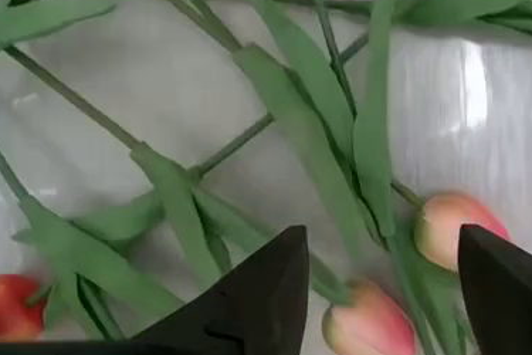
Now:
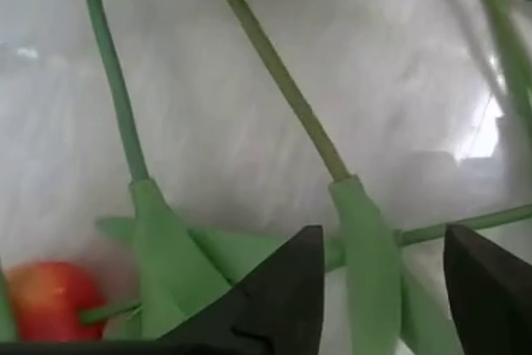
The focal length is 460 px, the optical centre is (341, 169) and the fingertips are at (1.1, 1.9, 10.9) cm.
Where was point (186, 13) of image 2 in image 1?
[19, 91]
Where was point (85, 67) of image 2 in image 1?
out of view
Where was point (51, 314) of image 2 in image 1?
[4, 306]
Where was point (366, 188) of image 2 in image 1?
[153, 146]
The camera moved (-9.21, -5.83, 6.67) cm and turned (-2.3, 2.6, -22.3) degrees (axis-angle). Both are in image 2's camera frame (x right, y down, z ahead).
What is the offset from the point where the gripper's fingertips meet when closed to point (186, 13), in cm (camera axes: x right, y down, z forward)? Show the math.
Match in image 1: (19, 91)
Lens distortion: small
Corrected for the turn = (19, 91) rotated by (2.3, -2.6, 22.3) degrees = (43, -57)
Shift in x = 43 - 186 = -143 px
Pixels from centre = 43 - 341 = -298 px
Depth = (focal length · move right - pixels from centre · move ahead) / shift = (460 · (-9.21) - (-298) · 6.67) / (-143) = (-4236.6 - (-1987.66)) / (-143) = -2248.94 / (-143) = 15.7 cm
Right of the camera = (x - centre x) · depth / focal length = (186 - 341) · 15.7 / 460 = -5.3 cm
Down from the camera = (y - centre y) · depth / focal length = (13 - 169) · 15.7 / 460 = -5.3 cm
From the fingertips = (right, down, depth) - fingertips = (-5.3, -5.3, 15.7) - (1.1, 1.9, 10.9) = (-6.4, -7.2, 4.8) cm
Would the fingertips close on that exact spot? no
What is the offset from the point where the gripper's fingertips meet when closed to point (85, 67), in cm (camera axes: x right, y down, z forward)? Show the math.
Match in image 1: out of view, so can't triangulate
Estimated depth ≈ 16.2 cm
Right of the camera = (x - centre x) · depth / focal length = (85 - 341) · 16.2 / 460 = -9.0 cm
Down from the camera = (y - centre y) · depth / focal length = (67 - 169) · 16.2 / 460 = -3.6 cm
From the fingertips = (right, down, depth) - fingertips = (-9.0, -3.6, 16.2) - (1.1, 1.9, 10.9) = (-10.1, -5.5, 5.3) cm
Would the fingertips close on that exact spot? no
